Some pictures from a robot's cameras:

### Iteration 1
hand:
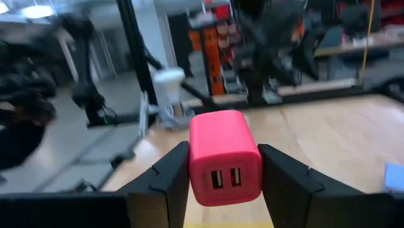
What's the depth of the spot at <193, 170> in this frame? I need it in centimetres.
8.3
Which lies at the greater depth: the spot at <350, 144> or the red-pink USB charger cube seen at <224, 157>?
spot at <350, 144>
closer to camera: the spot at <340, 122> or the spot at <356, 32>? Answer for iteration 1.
spot at <340, 122>

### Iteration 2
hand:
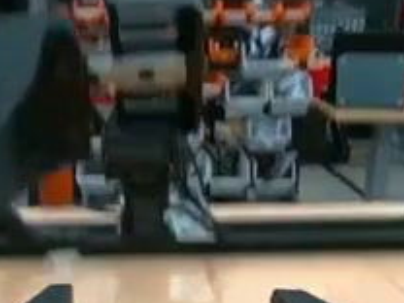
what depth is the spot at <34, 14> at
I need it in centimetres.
22.5
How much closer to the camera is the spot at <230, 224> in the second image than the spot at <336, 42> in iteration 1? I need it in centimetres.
116.2
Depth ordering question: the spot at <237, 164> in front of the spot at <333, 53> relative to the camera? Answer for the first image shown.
yep
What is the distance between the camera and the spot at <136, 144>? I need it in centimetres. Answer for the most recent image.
68.0
